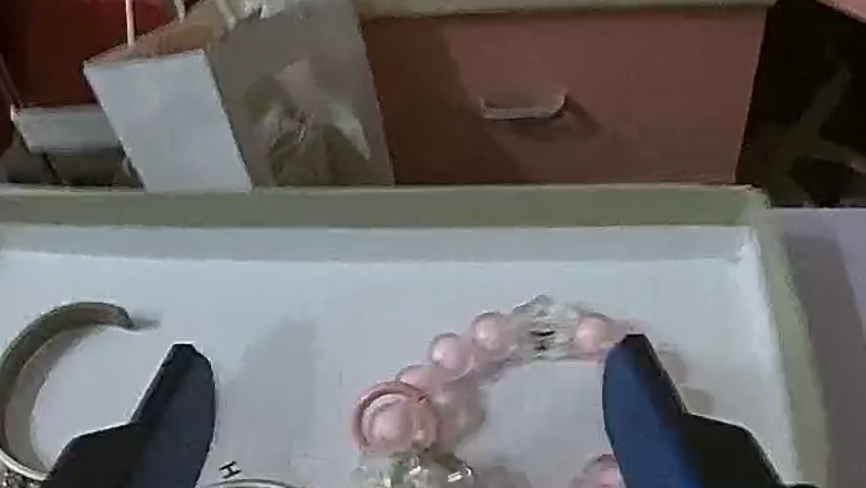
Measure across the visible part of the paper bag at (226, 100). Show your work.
True size ≈ 19.8 cm
Opposite edges: (106, 114), (373, 84)
Size in pixels = √((373 − 106)² + (114 − 84)²) = 269 px
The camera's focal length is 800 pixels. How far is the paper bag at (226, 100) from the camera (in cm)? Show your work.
Distance = focal length × true size / size in pixels = 800 × 19.8 / 269 = 58.9 cm
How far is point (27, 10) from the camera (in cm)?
57.3
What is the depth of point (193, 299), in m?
0.245
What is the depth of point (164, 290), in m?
0.249
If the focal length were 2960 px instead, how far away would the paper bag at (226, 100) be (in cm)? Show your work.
Distance = focal length × true size / size in pixels = 2960 × 19.8 / 269 = 217.9 cm
